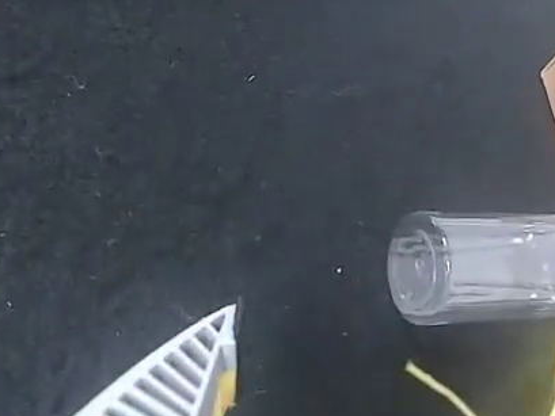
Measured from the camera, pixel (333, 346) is 22.9 cm away.
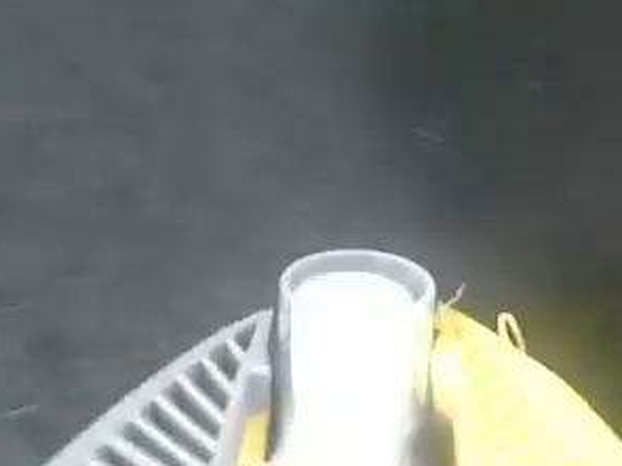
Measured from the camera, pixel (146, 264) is 18.4 cm away.
